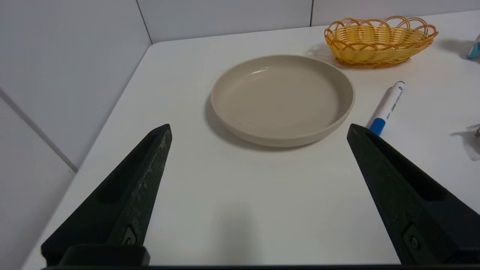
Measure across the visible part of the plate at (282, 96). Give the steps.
Real span ≈ 20.1 cm
Edges: (211, 101), (353, 101)
Span in the image = 353 - 211 = 142 px
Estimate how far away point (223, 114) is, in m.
0.370
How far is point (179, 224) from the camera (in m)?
0.263
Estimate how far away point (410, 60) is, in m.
0.437
